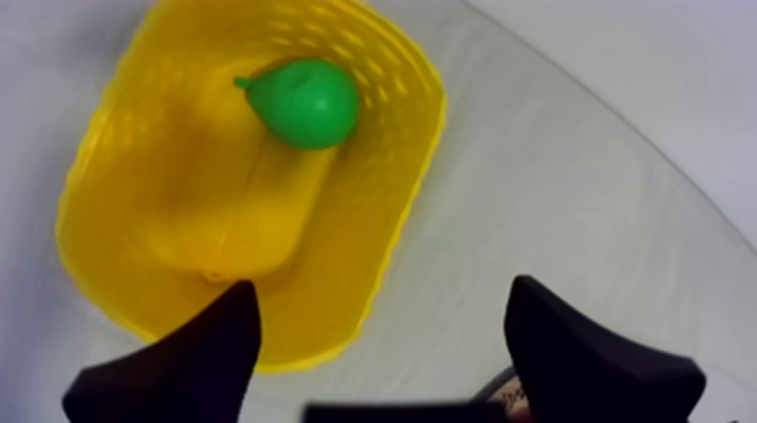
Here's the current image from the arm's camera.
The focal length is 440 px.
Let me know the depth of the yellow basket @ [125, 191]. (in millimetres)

250

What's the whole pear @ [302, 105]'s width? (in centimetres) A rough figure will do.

7

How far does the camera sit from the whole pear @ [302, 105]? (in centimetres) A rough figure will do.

27

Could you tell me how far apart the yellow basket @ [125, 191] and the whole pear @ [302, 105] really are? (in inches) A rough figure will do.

5

